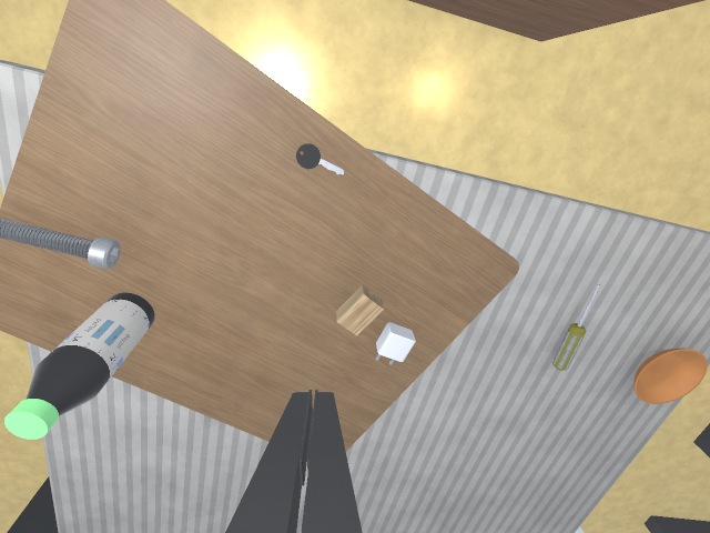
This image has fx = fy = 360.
**Depth reading at the key at pixel (314,159) in cm?**
36.0 centimetres

**camera to the bowl at pixel (669,375) distance pls
Give it in cm.**
51.0 centimetres

**How far away does the charger at pixel (395,342) sit from the point where this was shot in cm?**
43.3 centimetres

**How far from the bowl at pixel (669,375) is the screwdriver at pixel (572,339) in cm?**
18.7 centimetres

